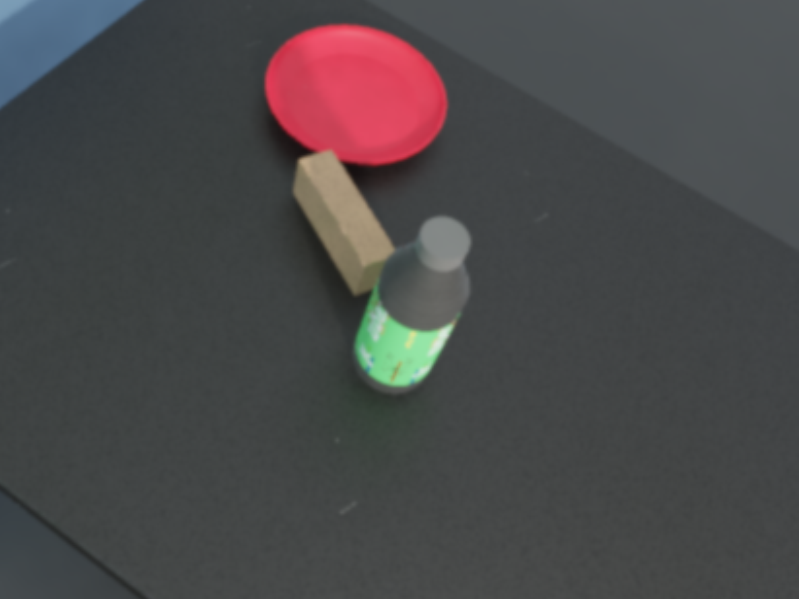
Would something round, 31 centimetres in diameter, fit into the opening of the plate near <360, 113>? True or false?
False
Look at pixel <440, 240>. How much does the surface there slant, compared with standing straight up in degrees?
90 deg
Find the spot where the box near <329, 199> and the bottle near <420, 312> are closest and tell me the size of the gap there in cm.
3 centimetres
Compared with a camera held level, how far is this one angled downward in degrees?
58 deg
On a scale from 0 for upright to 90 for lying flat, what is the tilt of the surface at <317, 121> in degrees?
90 deg
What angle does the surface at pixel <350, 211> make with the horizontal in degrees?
0 deg
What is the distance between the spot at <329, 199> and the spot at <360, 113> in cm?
13 centimetres
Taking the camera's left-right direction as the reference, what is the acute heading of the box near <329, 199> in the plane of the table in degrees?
59 deg
